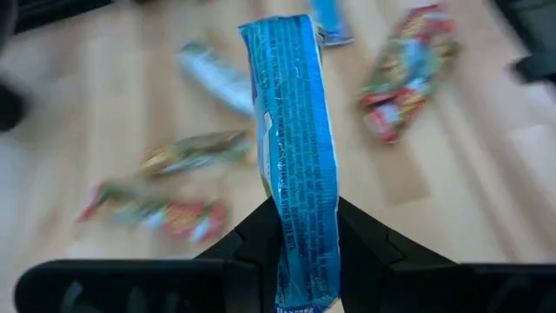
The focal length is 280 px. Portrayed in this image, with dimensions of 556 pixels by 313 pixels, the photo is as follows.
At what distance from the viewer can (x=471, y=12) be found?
0.989 ft

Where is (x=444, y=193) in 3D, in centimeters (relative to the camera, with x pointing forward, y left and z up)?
(24.3, -14.3, -3.0)

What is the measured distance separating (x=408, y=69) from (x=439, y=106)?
48 millimetres

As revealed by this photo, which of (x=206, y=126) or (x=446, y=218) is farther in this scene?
(x=206, y=126)

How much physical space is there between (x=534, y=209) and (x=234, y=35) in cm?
34.5

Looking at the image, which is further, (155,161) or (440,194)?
(155,161)

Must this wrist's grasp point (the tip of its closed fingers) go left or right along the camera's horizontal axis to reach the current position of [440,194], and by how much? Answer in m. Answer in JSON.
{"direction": "right", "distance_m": 0.130}

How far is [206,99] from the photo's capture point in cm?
31.5

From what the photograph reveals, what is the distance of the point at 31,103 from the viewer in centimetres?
35.7

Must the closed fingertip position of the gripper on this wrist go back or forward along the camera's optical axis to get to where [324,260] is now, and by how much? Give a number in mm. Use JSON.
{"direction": "back", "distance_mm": 26}

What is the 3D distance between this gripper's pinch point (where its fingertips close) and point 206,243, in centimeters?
17.7

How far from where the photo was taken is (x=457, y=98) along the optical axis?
0.271 meters

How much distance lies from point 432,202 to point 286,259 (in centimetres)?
20.4

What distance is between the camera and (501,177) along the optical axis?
0.240 metres

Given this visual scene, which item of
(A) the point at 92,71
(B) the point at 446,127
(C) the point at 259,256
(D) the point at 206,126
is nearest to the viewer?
(C) the point at 259,256

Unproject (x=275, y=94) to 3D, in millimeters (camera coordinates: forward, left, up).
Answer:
(92, 1, 21)

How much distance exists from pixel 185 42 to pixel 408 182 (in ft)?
0.997

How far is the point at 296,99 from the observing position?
91 millimetres

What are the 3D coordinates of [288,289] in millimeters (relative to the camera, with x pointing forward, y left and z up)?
(84, -3, -39)

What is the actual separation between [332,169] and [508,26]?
1.085ft

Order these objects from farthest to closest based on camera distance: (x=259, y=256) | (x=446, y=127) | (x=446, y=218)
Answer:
(x=446, y=127), (x=446, y=218), (x=259, y=256)

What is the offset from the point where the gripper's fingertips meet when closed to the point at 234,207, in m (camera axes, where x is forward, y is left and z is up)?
(0.157, 0.054, -0.026)

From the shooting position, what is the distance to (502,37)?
0.285 metres

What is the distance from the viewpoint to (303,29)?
97 millimetres

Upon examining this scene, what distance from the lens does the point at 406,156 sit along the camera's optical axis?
25.9 cm

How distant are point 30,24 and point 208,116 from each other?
0.334 metres
